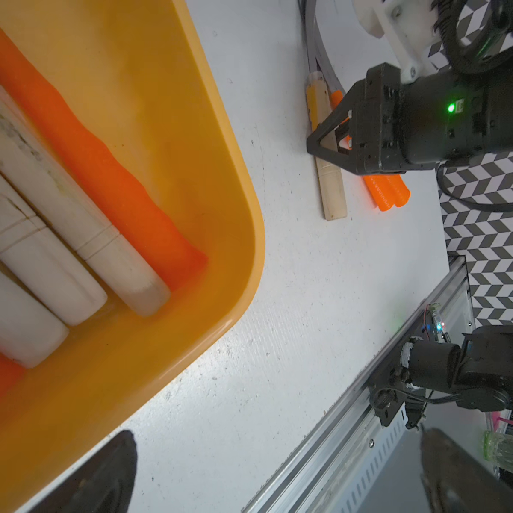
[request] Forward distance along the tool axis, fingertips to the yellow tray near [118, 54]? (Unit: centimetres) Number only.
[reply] 13.3
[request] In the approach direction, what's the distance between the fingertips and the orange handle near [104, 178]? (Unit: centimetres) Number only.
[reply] 9.0
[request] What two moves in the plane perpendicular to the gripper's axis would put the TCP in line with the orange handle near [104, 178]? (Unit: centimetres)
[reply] left: 7.9, then up: 6.0
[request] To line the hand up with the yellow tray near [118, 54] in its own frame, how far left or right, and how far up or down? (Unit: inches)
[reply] left: 3.1, then up: 4.6
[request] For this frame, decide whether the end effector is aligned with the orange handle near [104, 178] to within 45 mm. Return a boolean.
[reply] False
